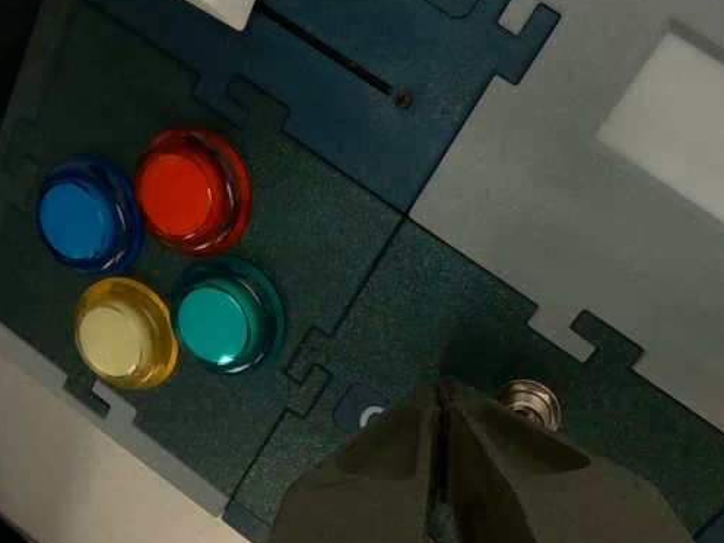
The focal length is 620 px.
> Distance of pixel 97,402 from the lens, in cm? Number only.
18.9
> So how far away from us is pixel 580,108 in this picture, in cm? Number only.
13.1
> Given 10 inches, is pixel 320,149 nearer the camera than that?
Yes
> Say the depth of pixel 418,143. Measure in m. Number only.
0.143
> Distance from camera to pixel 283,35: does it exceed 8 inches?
No
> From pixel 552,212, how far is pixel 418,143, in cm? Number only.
3.4
